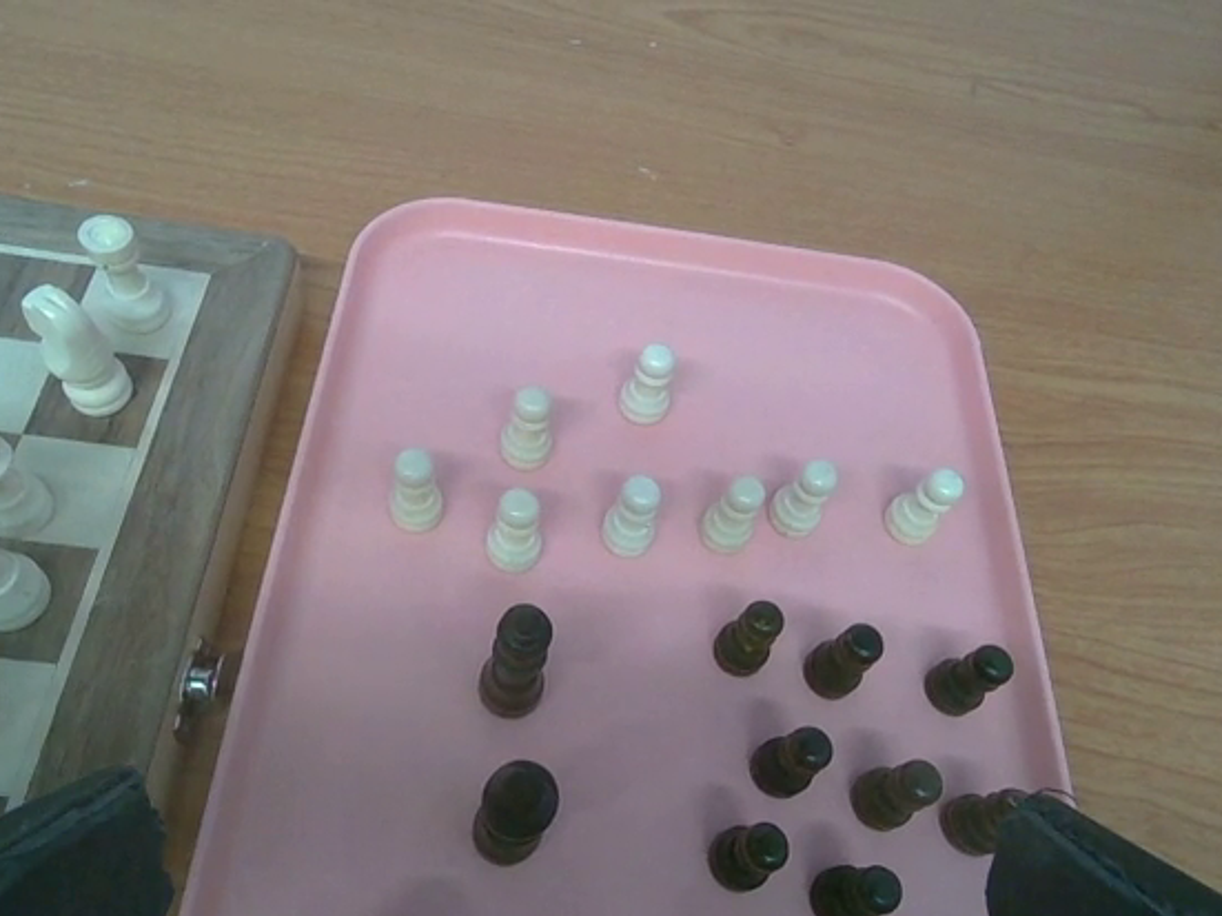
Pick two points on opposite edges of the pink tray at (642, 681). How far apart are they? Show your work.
True span ≈ 22.0 cm
Edge pixels: (256, 624), (1061, 744)
Span in pixels = √((1061 − 256)² + (744 − 624)²) = 814 px
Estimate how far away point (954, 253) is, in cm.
34.7
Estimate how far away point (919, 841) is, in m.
0.231
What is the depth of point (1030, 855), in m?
0.085
